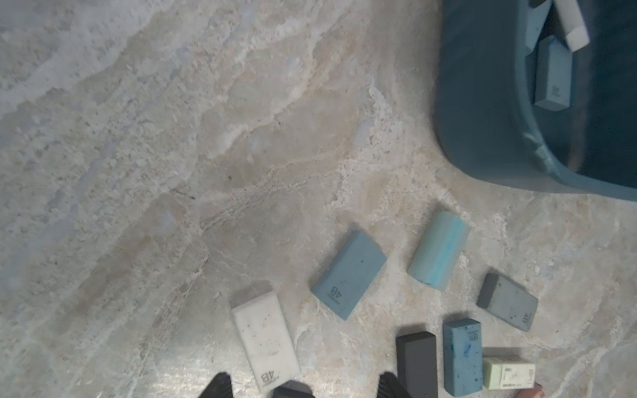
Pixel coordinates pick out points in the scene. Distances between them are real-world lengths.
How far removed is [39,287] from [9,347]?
1.06 inches

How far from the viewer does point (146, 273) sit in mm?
134

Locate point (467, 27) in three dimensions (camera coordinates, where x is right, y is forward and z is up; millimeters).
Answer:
(81, 166, 87)

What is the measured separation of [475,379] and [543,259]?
4.20 inches

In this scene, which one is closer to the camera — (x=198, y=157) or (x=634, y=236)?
(x=198, y=157)

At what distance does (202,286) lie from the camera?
0.142 m

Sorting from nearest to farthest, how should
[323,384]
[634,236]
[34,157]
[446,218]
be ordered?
1. [34,157]
2. [323,384]
3. [446,218]
4. [634,236]

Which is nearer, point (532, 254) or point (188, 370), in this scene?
point (188, 370)

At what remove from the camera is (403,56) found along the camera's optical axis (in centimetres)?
19.0

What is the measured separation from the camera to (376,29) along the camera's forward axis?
0.184 m

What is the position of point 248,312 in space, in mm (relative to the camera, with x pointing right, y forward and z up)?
(-36, 140, -55)

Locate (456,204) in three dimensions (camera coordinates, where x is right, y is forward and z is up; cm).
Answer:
(9.4, 19.9, -0.5)

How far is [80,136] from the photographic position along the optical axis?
0.424 ft

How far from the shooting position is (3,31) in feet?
0.402

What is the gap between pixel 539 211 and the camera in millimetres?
227

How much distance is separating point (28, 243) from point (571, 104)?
0.357 metres

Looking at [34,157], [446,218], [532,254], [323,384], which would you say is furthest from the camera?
[532,254]

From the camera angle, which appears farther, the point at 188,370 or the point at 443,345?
the point at 443,345

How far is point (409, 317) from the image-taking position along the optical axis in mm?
183

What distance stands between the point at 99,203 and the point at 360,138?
0.142 meters

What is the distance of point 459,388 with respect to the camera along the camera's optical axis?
18.2 centimetres

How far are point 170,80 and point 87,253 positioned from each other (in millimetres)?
88

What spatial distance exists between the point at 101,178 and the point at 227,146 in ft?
0.198
